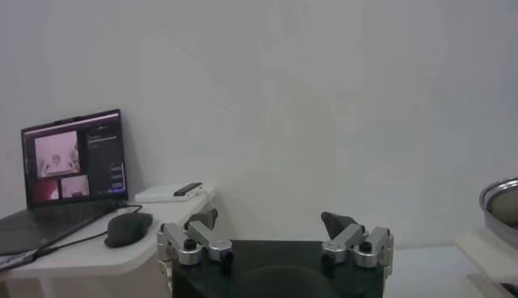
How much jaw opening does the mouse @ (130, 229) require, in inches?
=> Approximately 3.1in.
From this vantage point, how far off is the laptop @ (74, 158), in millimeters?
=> Approximately 752mm.
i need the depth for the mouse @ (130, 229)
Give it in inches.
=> Approximately 17.6in.
